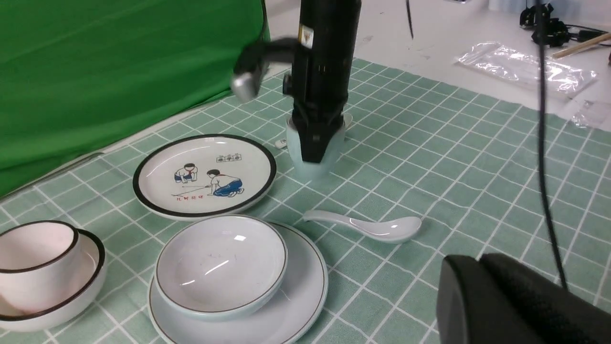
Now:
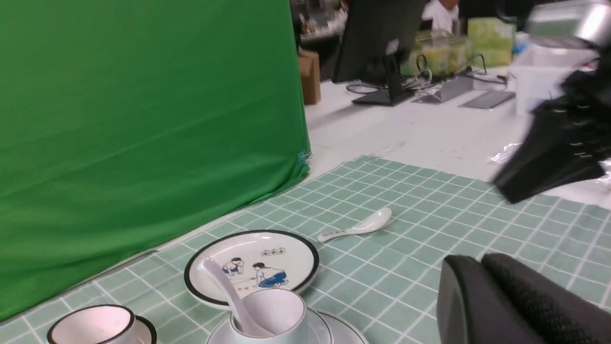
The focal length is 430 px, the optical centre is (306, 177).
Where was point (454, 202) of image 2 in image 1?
[416, 106]
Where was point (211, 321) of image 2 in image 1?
[164, 231]
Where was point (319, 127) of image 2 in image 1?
[279, 14]
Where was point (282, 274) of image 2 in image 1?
[238, 182]
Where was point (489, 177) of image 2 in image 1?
[454, 79]
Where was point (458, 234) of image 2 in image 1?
[417, 141]
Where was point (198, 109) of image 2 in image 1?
out of view
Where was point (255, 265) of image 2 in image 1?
[209, 172]
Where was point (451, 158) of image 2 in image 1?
[418, 57]
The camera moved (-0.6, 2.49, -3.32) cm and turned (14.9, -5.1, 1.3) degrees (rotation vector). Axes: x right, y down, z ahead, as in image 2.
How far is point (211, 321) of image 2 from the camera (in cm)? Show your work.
In image 1: (164, 231)
Lens distortion: small
With the camera's turn undone = (164, 231) rotated by (-14.9, 5.1, -1.3) degrees = (200, 351)
Disparity in y = 351 - 321 = 30 px
Pixels from centre = 351 - 177 = 174 px
Depth = (focal length * move down - pixels from centre * move ahead) / disparity = (430 * 2.49 - 174 * (-3.32)) / 30 = (1070.7 - (-577.68)) / 30 = 1648.38 / 30 = 54.9 cm
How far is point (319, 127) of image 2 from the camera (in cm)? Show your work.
In image 1: (279, 14)
Lens distortion: small
With the camera's turn undone = (279, 14) rotated by (-14.9, 5.1, -1.3) degrees = (316, 133)
Disparity in y = 133 - 127 = 6 px, too small to triangulate
Depth: about 134.3 cm
